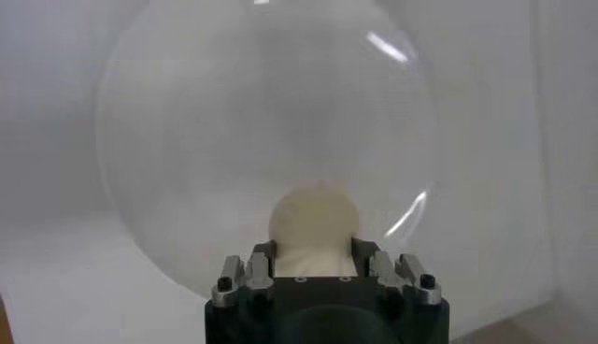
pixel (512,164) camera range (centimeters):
38
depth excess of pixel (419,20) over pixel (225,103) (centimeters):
5
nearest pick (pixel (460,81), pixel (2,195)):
pixel (2,195)
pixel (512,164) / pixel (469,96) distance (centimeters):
11
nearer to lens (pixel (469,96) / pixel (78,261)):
pixel (78,261)
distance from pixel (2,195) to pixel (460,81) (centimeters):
45
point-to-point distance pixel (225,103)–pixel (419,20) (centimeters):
23
